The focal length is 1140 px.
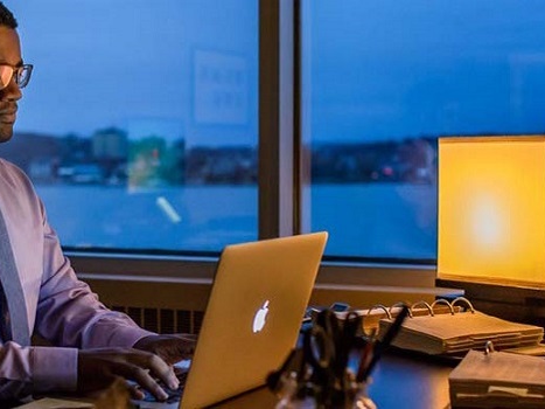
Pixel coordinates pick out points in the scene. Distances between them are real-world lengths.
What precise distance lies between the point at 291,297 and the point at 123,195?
196 centimetres

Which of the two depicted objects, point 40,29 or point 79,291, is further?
point 40,29

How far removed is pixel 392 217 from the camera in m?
3.17

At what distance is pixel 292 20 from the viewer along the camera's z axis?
322 cm

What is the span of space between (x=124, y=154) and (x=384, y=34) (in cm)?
91

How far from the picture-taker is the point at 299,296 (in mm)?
1680

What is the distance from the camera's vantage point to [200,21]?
335 centimetres

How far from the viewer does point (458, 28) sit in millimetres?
3081

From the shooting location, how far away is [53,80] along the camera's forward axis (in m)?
3.59

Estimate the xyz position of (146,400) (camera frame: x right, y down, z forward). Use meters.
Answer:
(-0.18, 0.28, 1.62)

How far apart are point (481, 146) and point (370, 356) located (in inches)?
47.7

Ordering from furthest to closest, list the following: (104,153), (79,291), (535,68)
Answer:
(104,153) → (535,68) → (79,291)

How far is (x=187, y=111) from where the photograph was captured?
3.42 metres

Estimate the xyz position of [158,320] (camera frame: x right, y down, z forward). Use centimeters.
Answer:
(-32, 33, 324)

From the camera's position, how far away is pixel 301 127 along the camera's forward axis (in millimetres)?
3256

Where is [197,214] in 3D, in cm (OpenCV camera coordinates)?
(-23, 3, 344)

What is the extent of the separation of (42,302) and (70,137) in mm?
1382

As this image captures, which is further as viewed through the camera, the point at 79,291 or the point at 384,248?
the point at 384,248

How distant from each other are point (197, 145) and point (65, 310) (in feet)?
4.03

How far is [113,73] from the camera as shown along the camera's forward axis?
138 inches

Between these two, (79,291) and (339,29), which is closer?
(79,291)

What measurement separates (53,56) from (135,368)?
2.09m

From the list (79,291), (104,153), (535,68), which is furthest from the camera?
(104,153)
